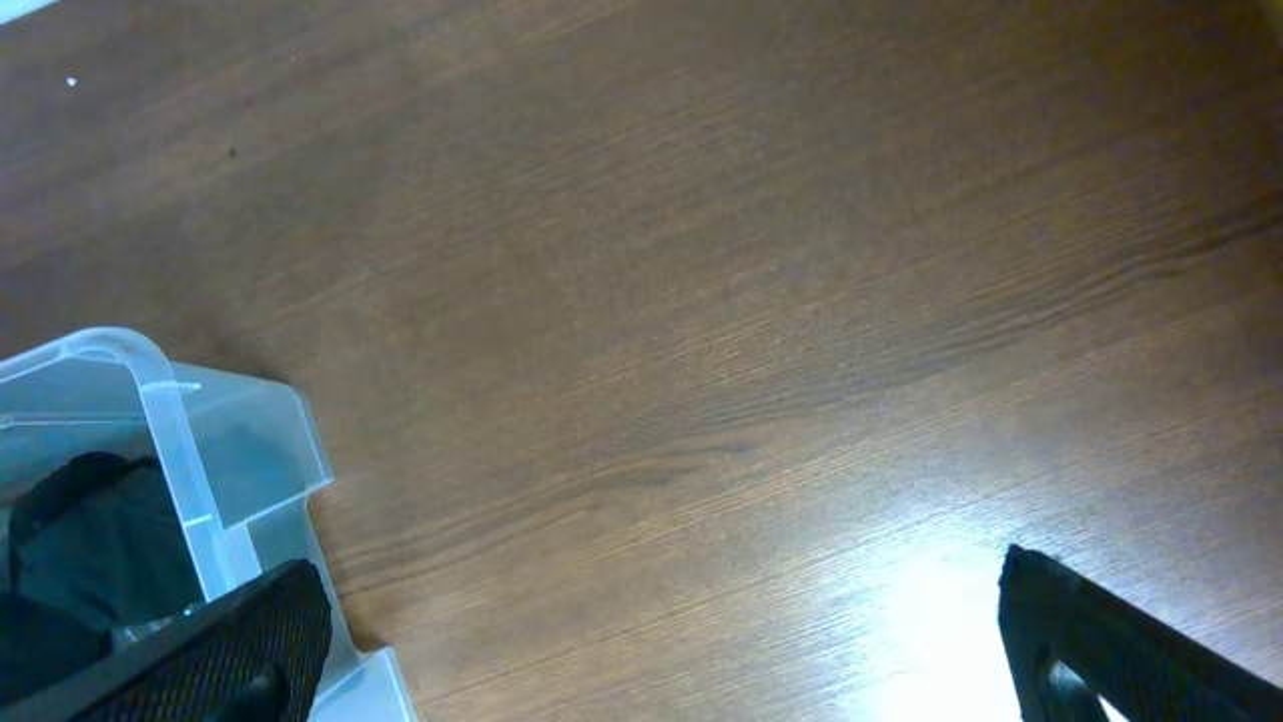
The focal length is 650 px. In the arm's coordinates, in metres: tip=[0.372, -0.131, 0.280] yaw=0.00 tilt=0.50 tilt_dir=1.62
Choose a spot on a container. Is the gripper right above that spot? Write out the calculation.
Container: at (95, 392)
Spot straight below the gripper: (650, 452)
Gap right in the image ≈ -0.248 m
Gap up in the image ≈ 0.032 m
Image right, in the arm's axes = (cos(yaw), sin(yaw)) = (cos(0.00), sin(0.00)) = (1.000, 0.000)
Image up, in the arm's axes = (-sin(yaw), cos(yaw)) = (0.000, 1.000)
Move = gap right × image right + gap up × image up = -0.248 × (1.000, 0.000) + 0.032 × (0.000, 1.000) = (-0.248, 0.032) m
New position = tip + move = (0.372, -0.131) + (-0.248, 0.032) = (0.124, -0.099) m
Distance to move = √((-0.248)² + 0.032²) = 0.250 m
Lined up (within 0.02 m)? 0.250 ≥ 0.02, so no
